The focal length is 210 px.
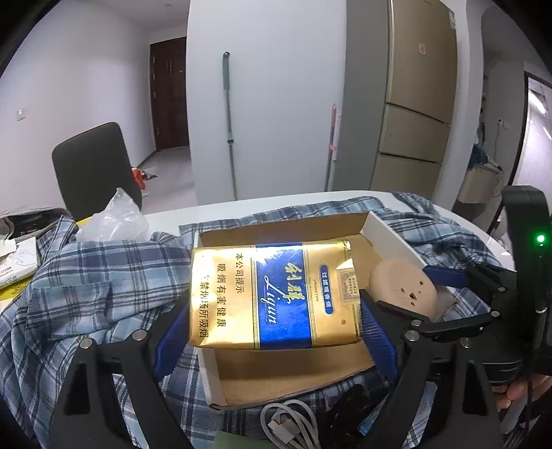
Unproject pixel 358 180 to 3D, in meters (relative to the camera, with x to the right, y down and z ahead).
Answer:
(0.472, -0.300, 1.114)

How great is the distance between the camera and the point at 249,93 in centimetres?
102.8

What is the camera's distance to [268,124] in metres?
1.157

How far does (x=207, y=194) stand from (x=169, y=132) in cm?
283.6

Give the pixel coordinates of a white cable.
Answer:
(290, 424)

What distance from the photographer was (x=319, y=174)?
1.422 m

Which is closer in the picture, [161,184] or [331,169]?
[331,169]

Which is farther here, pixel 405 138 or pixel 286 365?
pixel 405 138

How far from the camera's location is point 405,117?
0.760 m

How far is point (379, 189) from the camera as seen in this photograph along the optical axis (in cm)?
99.3

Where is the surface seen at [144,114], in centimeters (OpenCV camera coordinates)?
(-220.0, -198.9, 262.3)

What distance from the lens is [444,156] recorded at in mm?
1041

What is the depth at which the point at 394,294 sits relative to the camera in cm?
15.1

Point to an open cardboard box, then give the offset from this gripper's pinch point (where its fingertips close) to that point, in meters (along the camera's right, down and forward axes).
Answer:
(383,227), offset (0.148, -0.043, 0.134)

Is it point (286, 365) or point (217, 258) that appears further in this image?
point (286, 365)

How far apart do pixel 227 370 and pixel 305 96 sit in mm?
1345

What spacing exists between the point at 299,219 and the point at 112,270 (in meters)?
0.231

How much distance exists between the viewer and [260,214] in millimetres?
347

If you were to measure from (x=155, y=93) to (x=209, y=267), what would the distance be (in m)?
4.148

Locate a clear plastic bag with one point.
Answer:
(113, 220)
